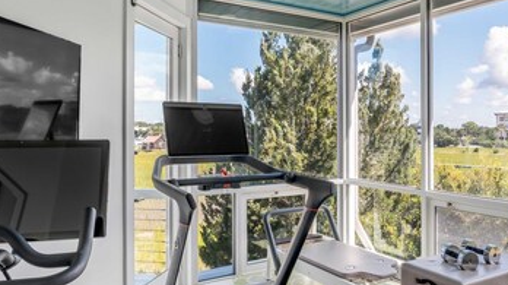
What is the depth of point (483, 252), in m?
2.46
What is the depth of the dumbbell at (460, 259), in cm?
238.3
